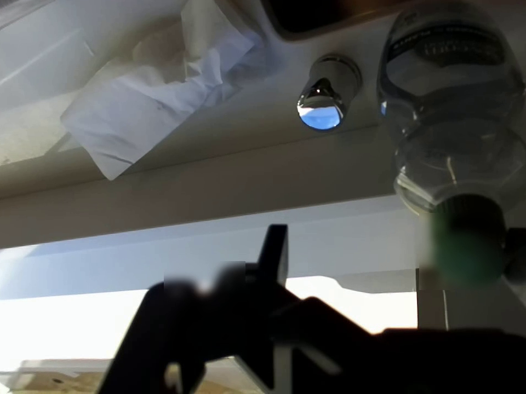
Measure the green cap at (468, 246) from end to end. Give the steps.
True span ≈ 3.7 cm
Endpoints: (468, 195), (469, 285)
Span in the image = √((469 − 468)² + (285 − 195)²) = 90 px
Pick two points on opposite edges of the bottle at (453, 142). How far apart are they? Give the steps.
True span ≈ 5.5 cm
Endpoints: (395, 152), (514, 132)
Span in the image = √((514 − 395)² + (152 − 132)²) = 121 px
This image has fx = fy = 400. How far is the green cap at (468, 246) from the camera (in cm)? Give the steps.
Depth = focal length × true span / span in the image = 400 × 3.7 / 90 = 16.4 cm
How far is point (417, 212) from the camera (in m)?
0.20
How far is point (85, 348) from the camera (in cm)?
67.1
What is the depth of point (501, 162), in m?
0.18
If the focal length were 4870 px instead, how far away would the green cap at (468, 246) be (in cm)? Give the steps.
Depth = focal length × true span / span in the image = 4870 × 3.7 / 90 = 200.2 cm
